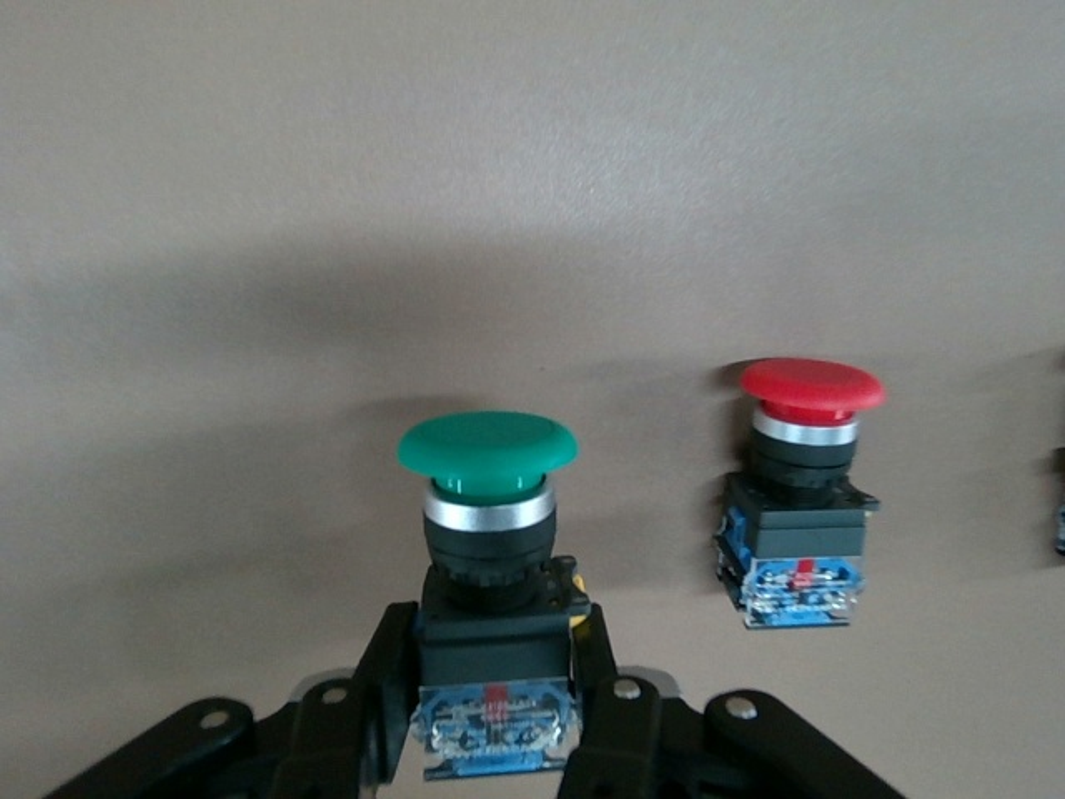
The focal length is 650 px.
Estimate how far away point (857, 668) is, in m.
0.227
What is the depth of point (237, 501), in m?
0.197
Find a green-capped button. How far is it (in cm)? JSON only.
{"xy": [483, 456], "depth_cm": 13.1}
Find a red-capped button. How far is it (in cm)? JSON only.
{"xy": [811, 392], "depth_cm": 17.1}
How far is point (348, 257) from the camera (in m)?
0.181
